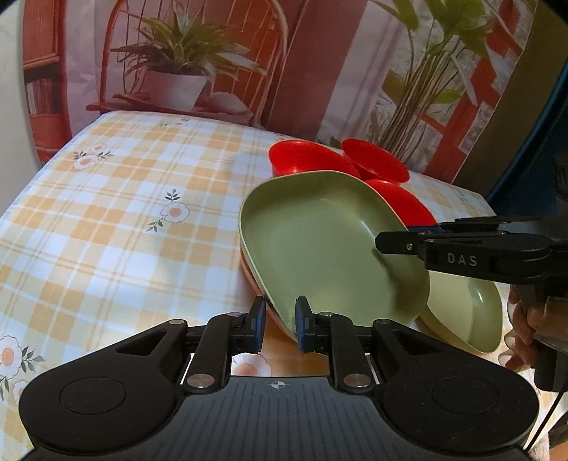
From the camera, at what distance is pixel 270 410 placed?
5.0 centimetres

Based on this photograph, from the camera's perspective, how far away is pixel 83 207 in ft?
0.80

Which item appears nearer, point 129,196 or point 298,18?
point 129,196

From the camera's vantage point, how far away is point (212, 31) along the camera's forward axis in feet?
1.29

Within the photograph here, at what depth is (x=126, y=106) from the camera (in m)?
0.50

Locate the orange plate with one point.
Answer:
[254,284]

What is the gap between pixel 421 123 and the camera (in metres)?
0.51

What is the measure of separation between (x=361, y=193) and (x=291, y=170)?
0.14m

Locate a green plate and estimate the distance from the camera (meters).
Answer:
(327, 245), 0.213 meters

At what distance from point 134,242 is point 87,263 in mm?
54

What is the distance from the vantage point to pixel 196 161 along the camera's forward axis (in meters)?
0.35

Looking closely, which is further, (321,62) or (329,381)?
(321,62)

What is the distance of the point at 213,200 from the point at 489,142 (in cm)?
72.8

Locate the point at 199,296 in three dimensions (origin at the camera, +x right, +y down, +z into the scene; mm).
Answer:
(-68, 49, 218)

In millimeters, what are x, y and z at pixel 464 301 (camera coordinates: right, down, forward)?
(250, 84, 285)

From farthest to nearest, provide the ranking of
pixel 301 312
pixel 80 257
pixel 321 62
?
pixel 321 62 → pixel 80 257 → pixel 301 312

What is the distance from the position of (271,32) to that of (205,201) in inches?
14.82

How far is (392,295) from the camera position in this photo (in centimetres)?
20.3

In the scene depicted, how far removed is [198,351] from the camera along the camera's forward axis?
74 millimetres
